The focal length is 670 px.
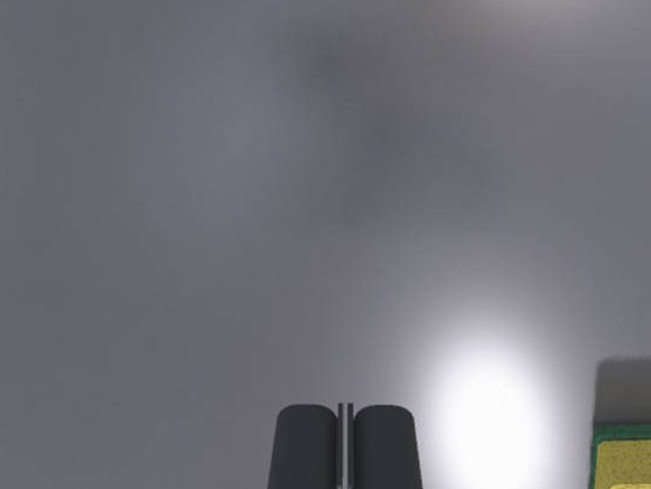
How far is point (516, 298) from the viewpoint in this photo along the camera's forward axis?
0.21 metres

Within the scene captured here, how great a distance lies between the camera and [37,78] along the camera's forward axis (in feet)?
0.62

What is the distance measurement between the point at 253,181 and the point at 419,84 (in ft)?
0.18

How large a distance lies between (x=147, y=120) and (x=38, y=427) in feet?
0.49

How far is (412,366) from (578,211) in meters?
0.08

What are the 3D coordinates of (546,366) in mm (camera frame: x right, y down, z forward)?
(74, 41, 226)

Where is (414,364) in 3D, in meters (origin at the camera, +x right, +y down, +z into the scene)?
(0.031, 0.041, 0.232)

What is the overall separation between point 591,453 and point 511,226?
103 mm

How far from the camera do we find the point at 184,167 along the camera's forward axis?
7.88 inches

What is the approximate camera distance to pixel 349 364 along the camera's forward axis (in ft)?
0.77

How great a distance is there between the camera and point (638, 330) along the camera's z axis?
213 millimetres

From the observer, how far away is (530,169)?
18.8cm

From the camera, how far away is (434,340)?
22.5cm

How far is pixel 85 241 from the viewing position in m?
0.22

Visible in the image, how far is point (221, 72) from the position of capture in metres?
0.18

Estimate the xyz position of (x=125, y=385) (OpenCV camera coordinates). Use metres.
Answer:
(-0.075, 0.052, 0.254)
